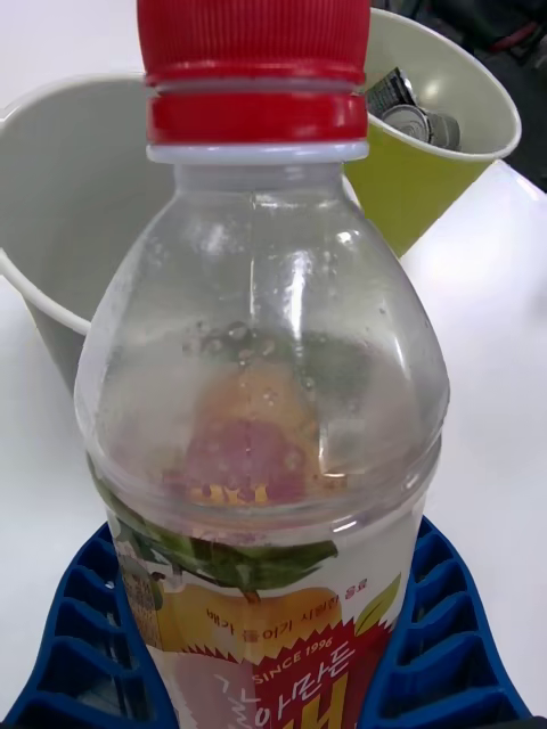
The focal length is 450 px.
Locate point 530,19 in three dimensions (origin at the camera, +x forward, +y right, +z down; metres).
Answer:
(2.153, 1.249, -1.679)

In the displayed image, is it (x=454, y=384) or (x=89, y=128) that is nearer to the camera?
(x=89, y=128)

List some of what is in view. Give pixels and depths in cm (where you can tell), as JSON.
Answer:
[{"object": "green bin", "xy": [427, 149], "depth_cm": 33.8}, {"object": "bottle", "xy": [268, 376]}, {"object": "gray bin", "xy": [51, 229], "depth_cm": 28.9}]

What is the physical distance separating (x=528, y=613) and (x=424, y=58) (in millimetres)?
557

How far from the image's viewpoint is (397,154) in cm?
34.7

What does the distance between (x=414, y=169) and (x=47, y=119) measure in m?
0.26

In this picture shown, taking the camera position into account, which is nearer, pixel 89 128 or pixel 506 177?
pixel 89 128

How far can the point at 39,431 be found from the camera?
375 mm

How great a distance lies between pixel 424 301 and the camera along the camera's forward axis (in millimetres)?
583

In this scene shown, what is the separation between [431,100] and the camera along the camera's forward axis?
0.47 metres

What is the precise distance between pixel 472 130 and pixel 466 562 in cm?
42.5

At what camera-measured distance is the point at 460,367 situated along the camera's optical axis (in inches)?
21.45

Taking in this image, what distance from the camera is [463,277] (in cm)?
63.0

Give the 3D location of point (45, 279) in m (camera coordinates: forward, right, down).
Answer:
(0.299, -0.152, -0.059)

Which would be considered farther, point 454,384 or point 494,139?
point 454,384

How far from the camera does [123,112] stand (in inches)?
11.13

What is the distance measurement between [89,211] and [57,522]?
0.773 ft

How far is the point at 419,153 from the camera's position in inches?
13.44
